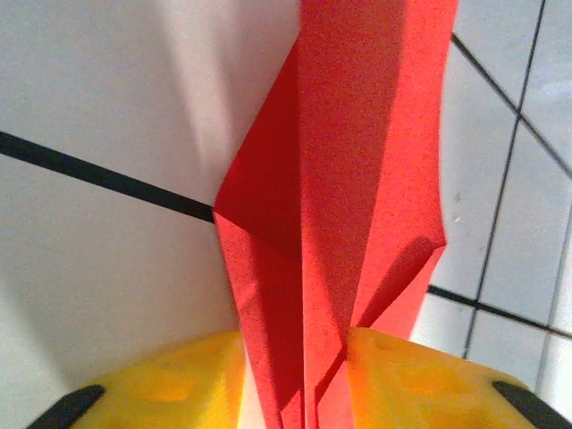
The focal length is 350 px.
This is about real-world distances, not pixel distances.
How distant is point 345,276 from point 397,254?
0.027 metres

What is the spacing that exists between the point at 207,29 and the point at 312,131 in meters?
0.037

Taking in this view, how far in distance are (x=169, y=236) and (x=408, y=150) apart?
0.288 ft

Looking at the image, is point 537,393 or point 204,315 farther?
point 537,393

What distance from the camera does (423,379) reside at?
0.071 meters

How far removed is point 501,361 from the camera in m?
0.189

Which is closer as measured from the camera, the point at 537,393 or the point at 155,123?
the point at 155,123

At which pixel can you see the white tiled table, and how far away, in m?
(90,268), 0.074 m

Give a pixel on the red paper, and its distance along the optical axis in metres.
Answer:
[357,178], 0.112 metres

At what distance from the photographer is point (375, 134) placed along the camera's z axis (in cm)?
11.6

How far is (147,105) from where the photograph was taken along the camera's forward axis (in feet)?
0.255

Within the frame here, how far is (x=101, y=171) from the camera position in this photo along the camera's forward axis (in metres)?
0.074

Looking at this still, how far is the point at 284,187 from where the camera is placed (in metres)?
0.096

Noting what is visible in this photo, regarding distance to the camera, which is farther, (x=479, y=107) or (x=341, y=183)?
(x=479, y=107)

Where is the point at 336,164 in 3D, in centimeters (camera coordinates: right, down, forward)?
(1.5, -1.6, 10.7)

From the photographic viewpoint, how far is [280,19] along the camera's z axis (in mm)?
95

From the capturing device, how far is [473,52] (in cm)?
15.1

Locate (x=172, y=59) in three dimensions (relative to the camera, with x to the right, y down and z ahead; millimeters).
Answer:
(-26, -36, 80)

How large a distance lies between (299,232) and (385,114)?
0.170ft
